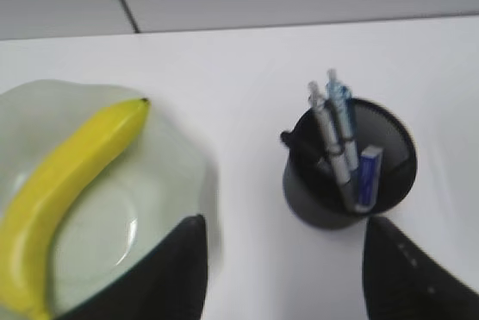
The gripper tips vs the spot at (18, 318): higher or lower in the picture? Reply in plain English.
In the picture, the gripper tips appear higher than the spot at (18, 318).
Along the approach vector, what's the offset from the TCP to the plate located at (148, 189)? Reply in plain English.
0.211 m from the fingertips.
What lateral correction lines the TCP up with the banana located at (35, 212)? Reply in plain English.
Maybe 0.177 m left.
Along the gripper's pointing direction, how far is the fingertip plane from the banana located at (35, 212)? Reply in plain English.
Still 0.167 m.
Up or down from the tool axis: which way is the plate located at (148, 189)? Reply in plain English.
Move down.
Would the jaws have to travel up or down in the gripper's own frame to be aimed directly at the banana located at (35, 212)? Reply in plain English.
Shift down.
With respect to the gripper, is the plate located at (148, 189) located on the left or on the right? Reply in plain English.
Confirmed: left.
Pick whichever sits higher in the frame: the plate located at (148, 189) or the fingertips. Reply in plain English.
In the frame, the plate located at (148, 189) appears higher than the fingertips.
